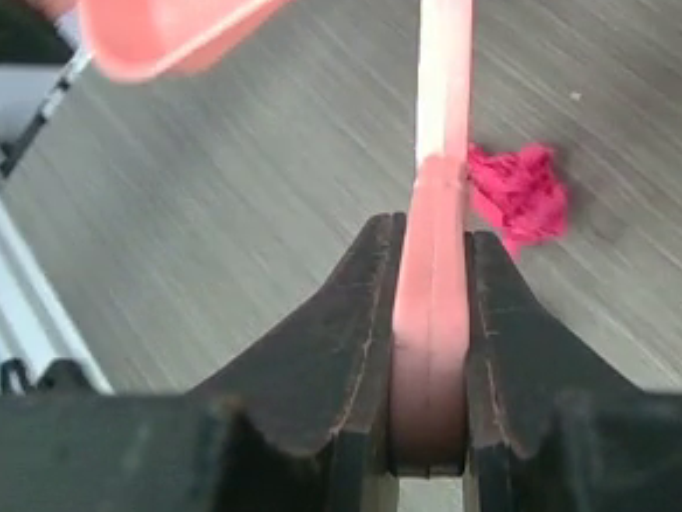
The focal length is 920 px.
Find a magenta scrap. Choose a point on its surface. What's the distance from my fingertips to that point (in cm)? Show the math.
Where the fingertips would meet: pixel (432, 243), depth ≈ 14.9 cm
Magenta scrap: pixel (522, 195), depth ≈ 38.9 cm
Forward = object depth − fingertip depth = 38.9 − 14.9 = 24.0 cm
Right of the fingertips ≈ 3.3 cm
Down from the fingertips ≈ 0.9 cm
Distance = √(forward² + right² + down²) = √(24.0² + 3.3² + 0.9²) = 24.2 cm
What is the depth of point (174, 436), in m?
0.036
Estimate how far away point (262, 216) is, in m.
0.480
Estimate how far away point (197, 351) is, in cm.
48.2
